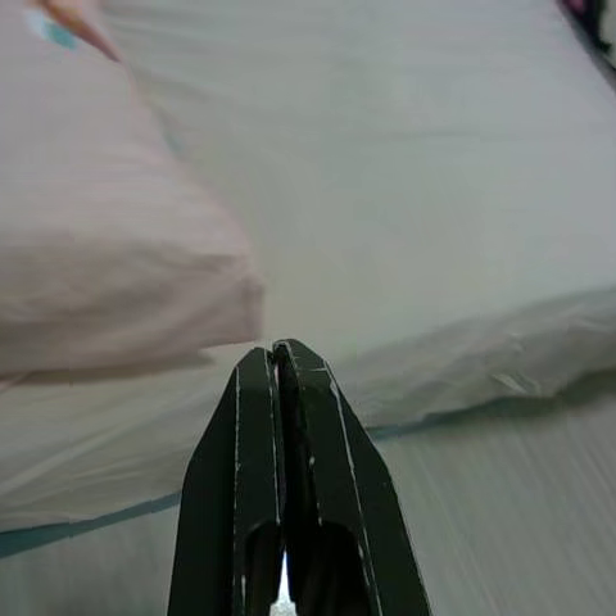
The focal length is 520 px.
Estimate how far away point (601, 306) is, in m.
0.532
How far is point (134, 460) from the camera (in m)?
0.383
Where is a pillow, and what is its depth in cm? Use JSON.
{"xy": [16, 225], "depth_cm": 24.9}
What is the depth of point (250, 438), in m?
0.075
